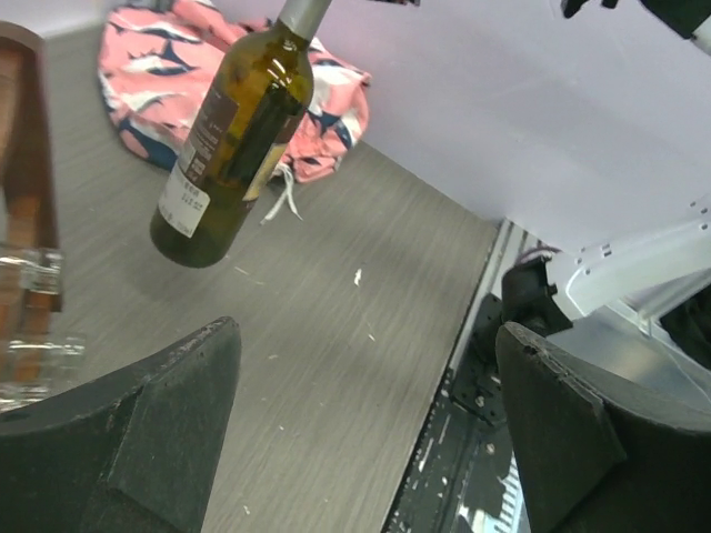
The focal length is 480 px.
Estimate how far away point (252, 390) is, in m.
0.474
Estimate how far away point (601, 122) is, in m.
0.700
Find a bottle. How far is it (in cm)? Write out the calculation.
Pixel: (230, 143)
Endpoints: (201, 107), (286, 147)
Size in pixels = √((286 - 201)² + (147 - 107)²) = 94 px
Real size ≈ 7.0 cm
Depth = focal length × real size / size in pixels = 480 × 7.0 / 94 = 35.7 cm
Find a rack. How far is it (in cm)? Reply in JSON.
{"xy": [9, 132], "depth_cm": 25.4}
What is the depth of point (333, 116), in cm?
66.8
